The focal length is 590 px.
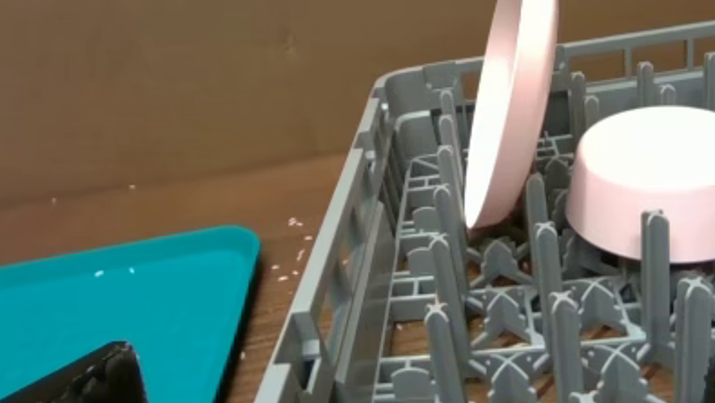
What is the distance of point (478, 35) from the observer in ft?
1.863

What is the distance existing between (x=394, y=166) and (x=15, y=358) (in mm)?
307

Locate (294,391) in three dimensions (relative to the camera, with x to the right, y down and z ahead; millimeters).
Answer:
(-22, 69, 223)

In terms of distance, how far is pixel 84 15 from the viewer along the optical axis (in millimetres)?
603

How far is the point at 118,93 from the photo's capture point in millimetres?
642

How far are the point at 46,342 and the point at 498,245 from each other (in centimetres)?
33.2

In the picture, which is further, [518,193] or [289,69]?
[289,69]

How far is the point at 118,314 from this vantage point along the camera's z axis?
0.464 meters

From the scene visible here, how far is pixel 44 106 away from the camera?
660 mm

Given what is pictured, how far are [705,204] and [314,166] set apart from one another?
0.412 meters

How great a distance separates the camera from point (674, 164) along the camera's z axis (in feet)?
0.974

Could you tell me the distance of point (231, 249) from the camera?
50.2 centimetres

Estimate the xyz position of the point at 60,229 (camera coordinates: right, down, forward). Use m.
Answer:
(-0.299, 0.027, 0.635)

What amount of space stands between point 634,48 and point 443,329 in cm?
34.4

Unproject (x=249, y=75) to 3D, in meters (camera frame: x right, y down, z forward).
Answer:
(-0.110, -0.131, 0.616)

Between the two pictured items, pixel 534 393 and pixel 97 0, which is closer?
pixel 534 393

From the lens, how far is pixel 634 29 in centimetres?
54.7

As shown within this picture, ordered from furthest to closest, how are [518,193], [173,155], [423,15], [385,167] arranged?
[173,155], [423,15], [385,167], [518,193]

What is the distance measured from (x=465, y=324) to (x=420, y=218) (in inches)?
5.61

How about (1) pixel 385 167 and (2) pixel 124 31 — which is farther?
(2) pixel 124 31

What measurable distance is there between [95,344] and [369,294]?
0.723ft

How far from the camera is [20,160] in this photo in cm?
70.0

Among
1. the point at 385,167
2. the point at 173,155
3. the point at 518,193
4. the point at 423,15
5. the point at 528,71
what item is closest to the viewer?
the point at 528,71
